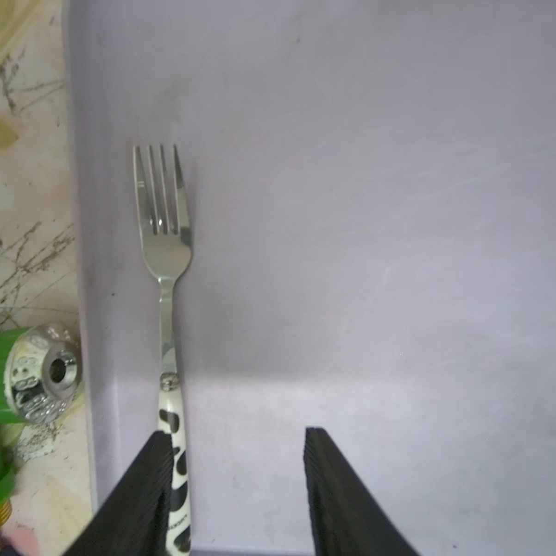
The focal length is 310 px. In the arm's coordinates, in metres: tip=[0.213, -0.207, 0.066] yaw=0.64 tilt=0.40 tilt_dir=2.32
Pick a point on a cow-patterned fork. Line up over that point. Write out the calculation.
Cow-patterned fork: pixel (165, 232)
Where the gripper would land: (245, 376)
Gap right in the picture ≈ -0.035 m
Gap up in the picture ≈ 0.063 m
Picture right, in the arm's axes = (cos(yaw), sin(yaw)) = (cos(0.64), sin(0.64)) = (0.802, 0.597)
Picture up, in the arm's axes = (-sin(yaw), cos(yaw)) = (-0.597, 0.802)
Move = gap right × picture right + gap up × picture up = -0.035 × (0.802, 0.597) + 0.063 × (-0.597, 0.802) = (-0.066, 0.030) m
Target = tip + move = (0.213, -0.207) + (-0.066, 0.030) = (0.147, -0.177) m
Distance to move = √((-0.066)² + 0.030²) = 0.072 m
Lined up already (within 0.02 m)? 0.072 ≥ 0.02, so no
